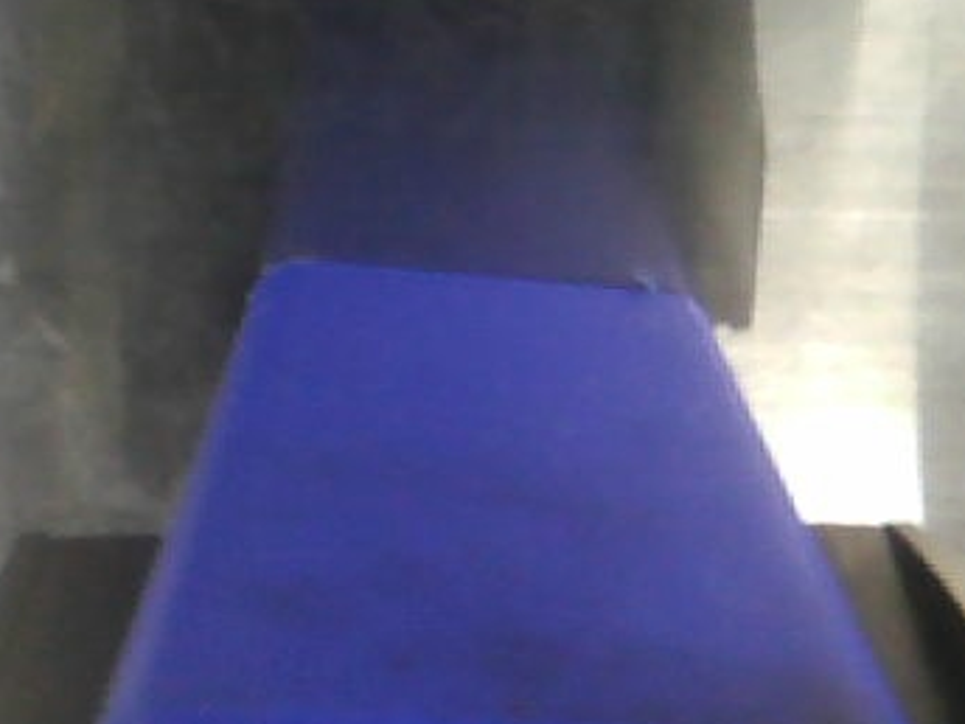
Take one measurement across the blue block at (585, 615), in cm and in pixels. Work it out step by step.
True size ≈ 3.7 cm
Edges: (141, 615), (851, 615)
Apparent size = 851 − 141 = 710 px
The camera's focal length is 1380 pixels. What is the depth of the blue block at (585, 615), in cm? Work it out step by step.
Depth = focal length × true size ÷ apparent size = 1380 × 3.7 ÷ 710 = 7.2 cm
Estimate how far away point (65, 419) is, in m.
0.14
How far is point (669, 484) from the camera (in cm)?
8.8
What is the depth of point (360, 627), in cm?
7.0
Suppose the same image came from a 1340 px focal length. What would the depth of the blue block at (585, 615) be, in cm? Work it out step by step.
Depth = focal length × true size ÷ apparent size = 1340 × 3.7 ÷ 710 = 7.0 cm
